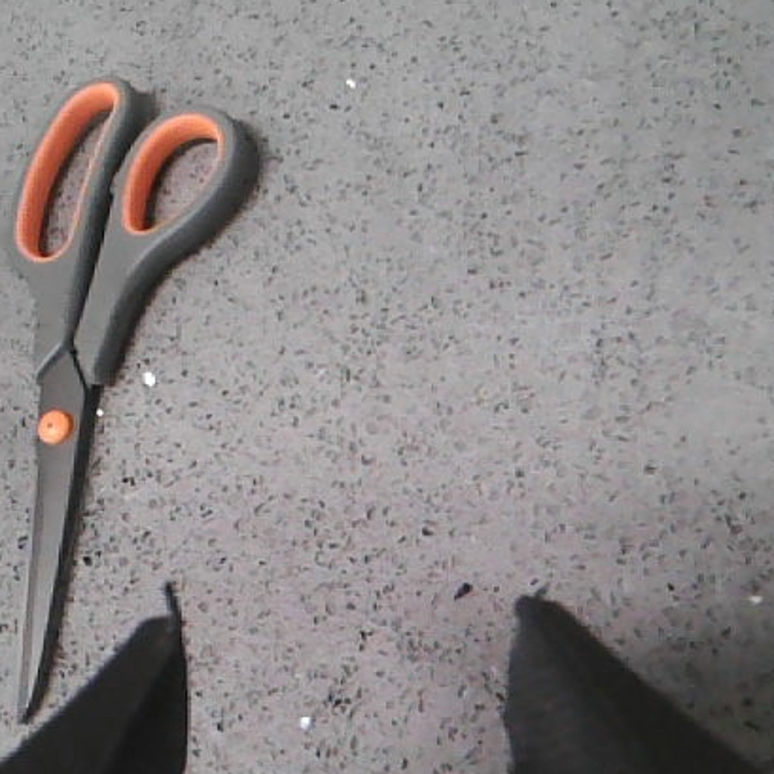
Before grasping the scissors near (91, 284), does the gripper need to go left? yes
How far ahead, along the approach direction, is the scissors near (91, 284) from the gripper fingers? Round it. 18 cm
